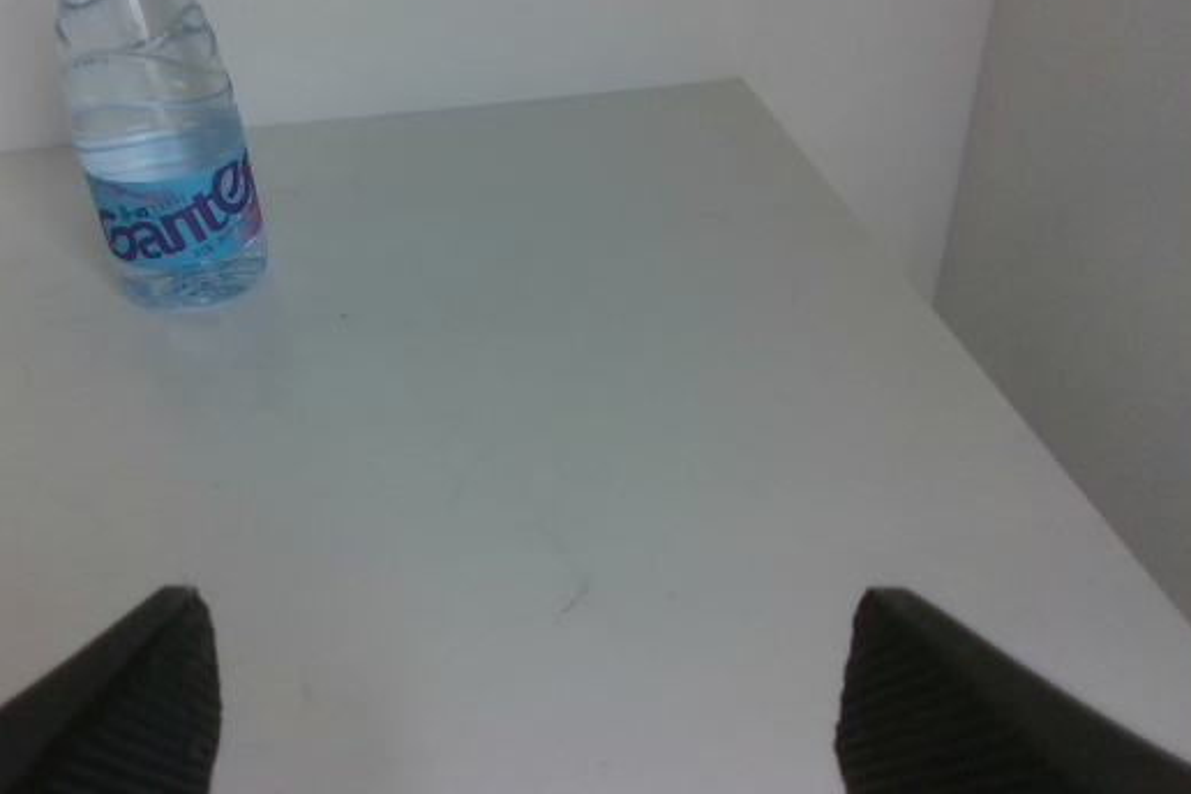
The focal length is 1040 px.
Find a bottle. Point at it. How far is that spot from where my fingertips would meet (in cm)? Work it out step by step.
Where the fingertips would meet: pixel (526, 665), depth ≈ 11.9 cm
Bottle: pixel (146, 86), depth ≈ 40.6 cm
Forward = object depth - fingertip depth = 40.6 - 11.9 = 28.7 cm
Right of the fingertips ≈ -13.0 cm
Down from the fingertips ≈ -14.7 cm
Straight-line distance = sqrt(forward^2 + right^2 + down^2) = sqrt(28.7^2 + (-13.0)^2 + (-14.7)^2) = 34.8 cm
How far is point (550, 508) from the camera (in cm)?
33.9
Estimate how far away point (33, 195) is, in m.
0.579
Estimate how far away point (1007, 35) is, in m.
0.648
